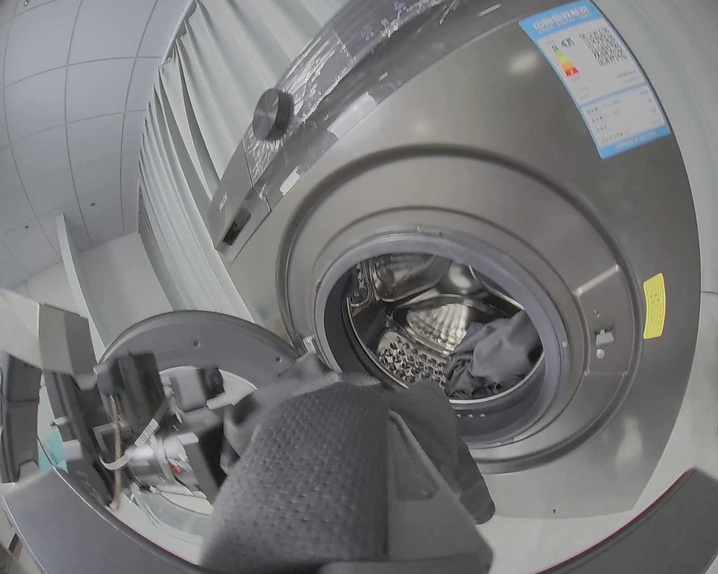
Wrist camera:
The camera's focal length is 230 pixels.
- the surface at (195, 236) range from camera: 1329 mm
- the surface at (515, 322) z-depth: 312 mm
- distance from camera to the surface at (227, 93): 847 mm
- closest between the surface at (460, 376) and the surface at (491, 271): the surface at (491, 271)
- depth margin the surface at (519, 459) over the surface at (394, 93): 82 mm
